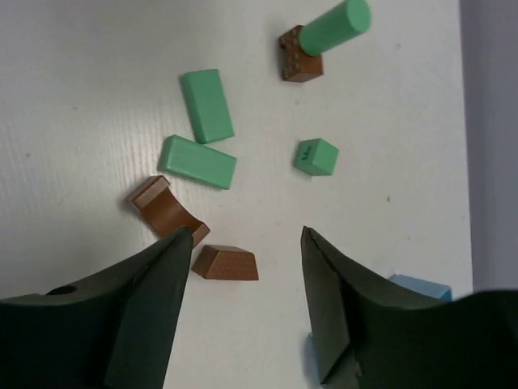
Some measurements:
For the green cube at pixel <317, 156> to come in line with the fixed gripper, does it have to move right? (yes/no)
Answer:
no
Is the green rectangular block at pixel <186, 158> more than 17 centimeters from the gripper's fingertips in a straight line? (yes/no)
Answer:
no
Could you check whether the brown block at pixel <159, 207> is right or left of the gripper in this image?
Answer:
left
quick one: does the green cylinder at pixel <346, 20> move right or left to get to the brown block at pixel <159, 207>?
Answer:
left
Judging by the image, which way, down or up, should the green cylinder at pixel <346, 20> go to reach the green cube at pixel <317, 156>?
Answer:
down
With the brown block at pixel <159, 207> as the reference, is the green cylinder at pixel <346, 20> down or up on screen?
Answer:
up
